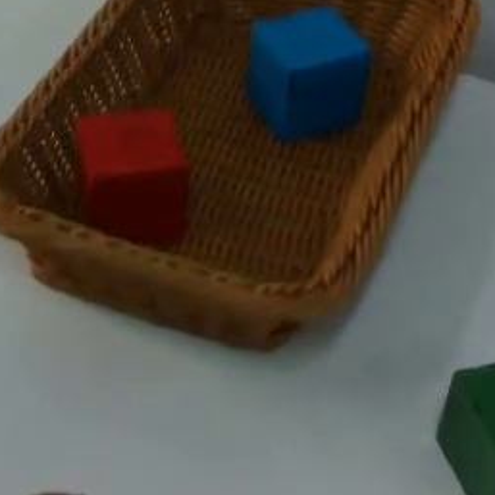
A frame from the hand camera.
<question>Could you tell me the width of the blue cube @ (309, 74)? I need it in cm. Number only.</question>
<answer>6.7</answer>
